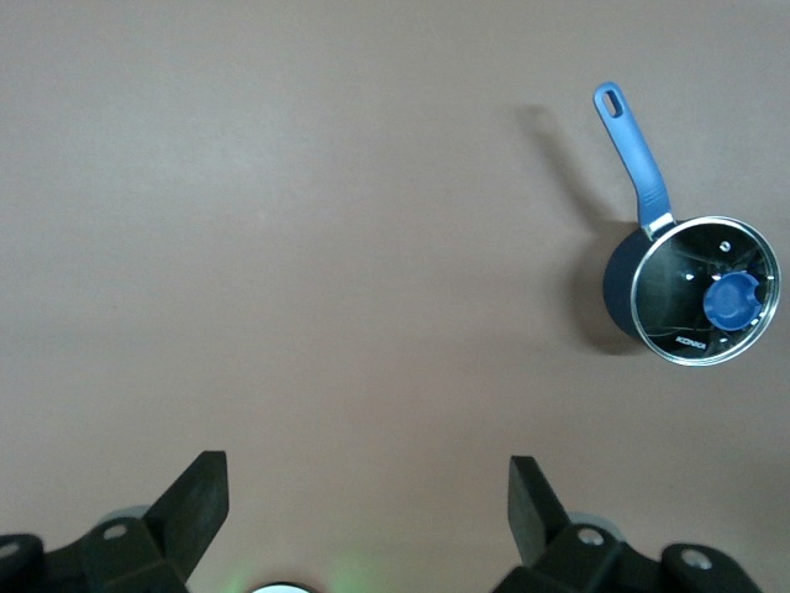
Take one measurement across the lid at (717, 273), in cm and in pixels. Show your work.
Actual size ≈ 16.8 cm
Opposite edges: (662, 356), (748, 227)
Size in the image = √((748 − 662)² + (356 − 227)²) = 155 px
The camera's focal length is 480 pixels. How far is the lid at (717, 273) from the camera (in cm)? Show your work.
Depth = focal length × actual size ÷ size in the image = 480 × 16.8 ÷ 155 = 52.0 cm
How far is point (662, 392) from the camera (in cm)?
65.1
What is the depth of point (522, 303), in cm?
62.4
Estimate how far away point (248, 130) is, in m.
0.577
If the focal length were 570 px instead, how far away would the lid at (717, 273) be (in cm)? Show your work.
Depth = focal length × actual size ÷ size in the image = 570 × 16.8 ÷ 155 = 61.8 cm
